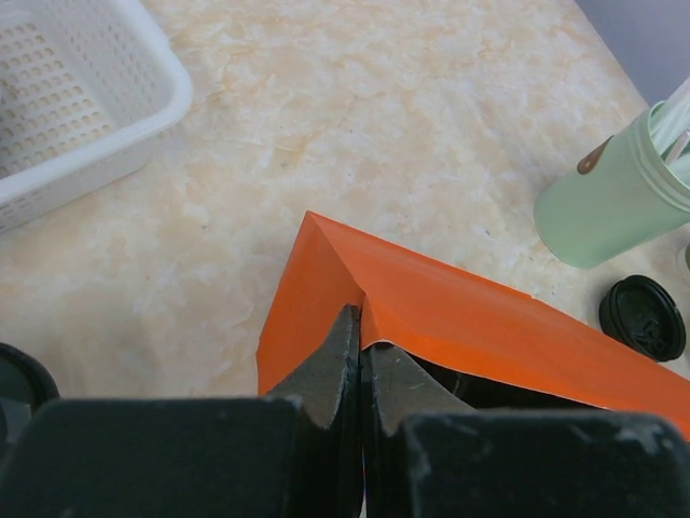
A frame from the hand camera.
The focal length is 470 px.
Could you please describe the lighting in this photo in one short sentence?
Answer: The scene is evenly lit with soft, fairly bright light.
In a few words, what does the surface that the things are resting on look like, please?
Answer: A cream and beige marbled surface
What depth does the camera see point <437, 174> at?
Answer: 50.4 centimetres
Not the pixel distance, the real one: how far is point <180, 233> from the spot at <644, 317>?
Answer: 47.4 centimetres
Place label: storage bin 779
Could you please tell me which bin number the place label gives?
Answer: Storage bin 779
Determine whether point <180, 233> is positioned farther from the camera than point <410, 50>. Reply YES or NO.
Answer: NO
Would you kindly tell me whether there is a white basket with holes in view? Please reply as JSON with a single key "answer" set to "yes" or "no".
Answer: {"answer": "yes"}
So how far away from us is the spot at <644, 317> in this picture?
Answer: 48.2 centimetres
